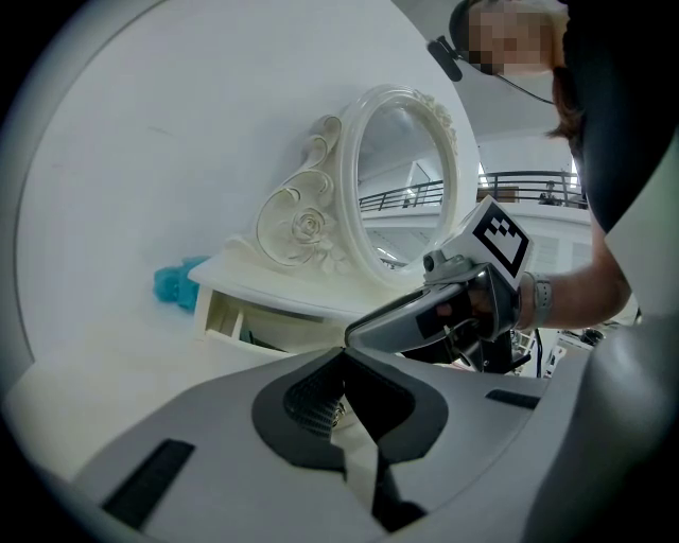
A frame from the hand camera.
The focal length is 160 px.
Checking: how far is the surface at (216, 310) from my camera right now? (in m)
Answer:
0.156 m from the camera.
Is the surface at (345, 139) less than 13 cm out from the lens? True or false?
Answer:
False.
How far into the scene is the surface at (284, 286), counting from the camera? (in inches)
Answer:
It's about 8.2 in away.
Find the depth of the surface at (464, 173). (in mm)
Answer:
It's roughly 553 mm from the lens.
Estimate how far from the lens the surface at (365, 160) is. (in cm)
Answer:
Looks like 34.4 cm.
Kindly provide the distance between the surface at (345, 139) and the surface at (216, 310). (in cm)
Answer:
35.7 cm or so.
